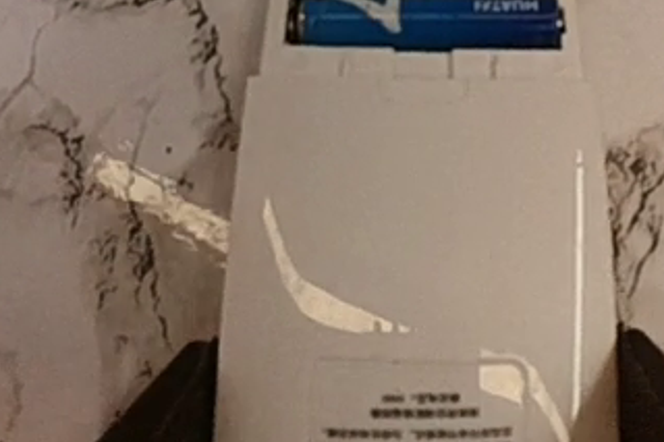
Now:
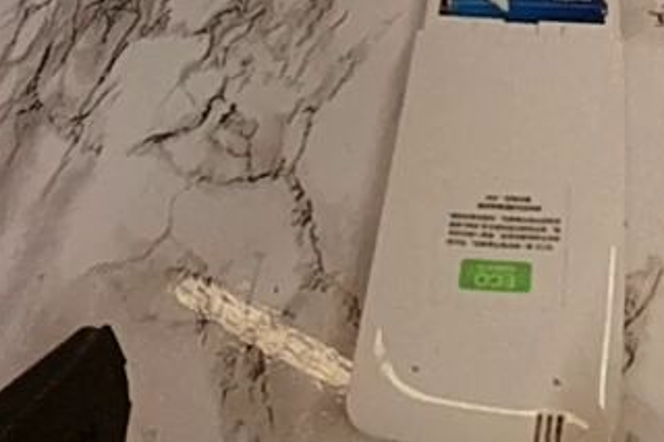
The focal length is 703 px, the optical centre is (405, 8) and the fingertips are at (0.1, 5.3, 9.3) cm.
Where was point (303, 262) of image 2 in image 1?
[206, 111]
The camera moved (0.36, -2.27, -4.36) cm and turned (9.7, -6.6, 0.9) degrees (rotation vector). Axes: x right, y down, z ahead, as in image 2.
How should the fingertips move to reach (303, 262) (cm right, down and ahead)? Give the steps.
Same point in image 1: (206, 111)
Lens distortion: too large to triangulate
Depth by eye ≈ 16.2 cm
Right of the camera ≈ -2.5 cm
Down from the camera ≈ 6.2 cm
Offset = (right, down, depth) − fingertips = (-2.5, 6.2, 16.2) − (0.1, 5.3, 9.3) = (-2.6, 0.9, 6.9) cm
Between the fingers? no
